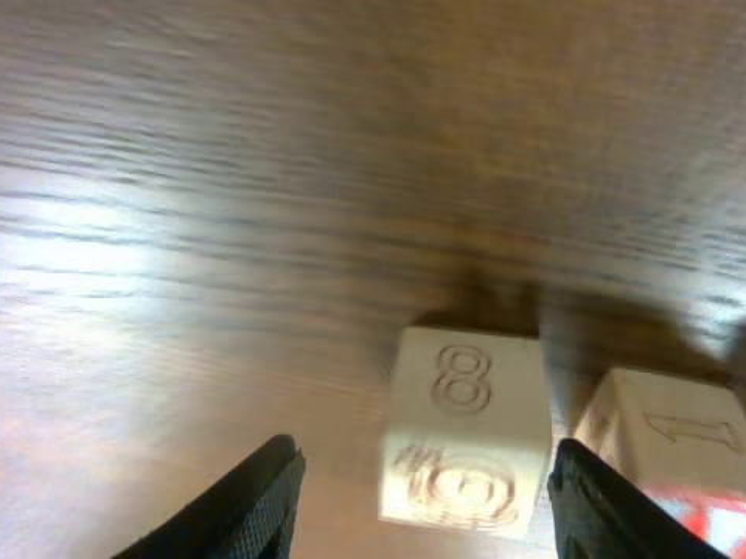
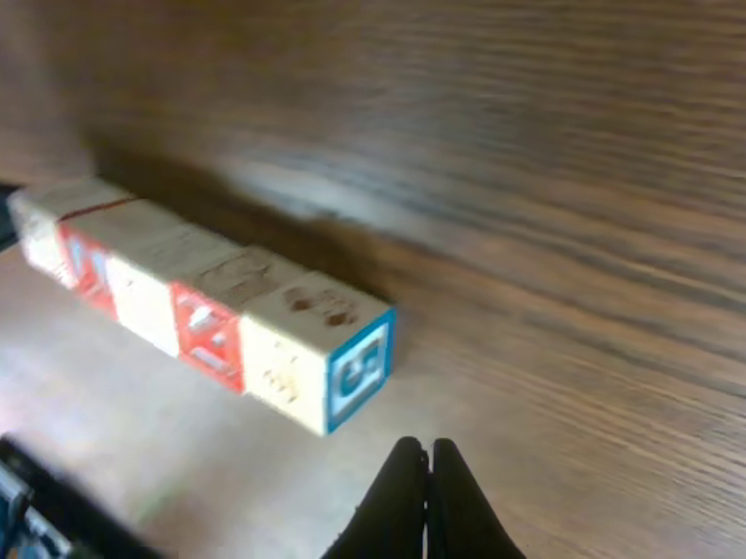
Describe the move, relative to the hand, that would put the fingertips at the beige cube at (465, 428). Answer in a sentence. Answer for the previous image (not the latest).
The hand-frame displacement from the fingertips to the beige cube at (465, 428) is 0.8 centimetres right, 0.9 centimetres up and 0.0 centimetres back.

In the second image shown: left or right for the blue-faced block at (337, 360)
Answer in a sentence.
To center on the blue-faced block at (337, 360), the arm must translate left.

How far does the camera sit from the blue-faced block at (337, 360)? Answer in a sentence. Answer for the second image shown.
The depth of the blue-faced block at (337, 360) is 12.8 centimetres.

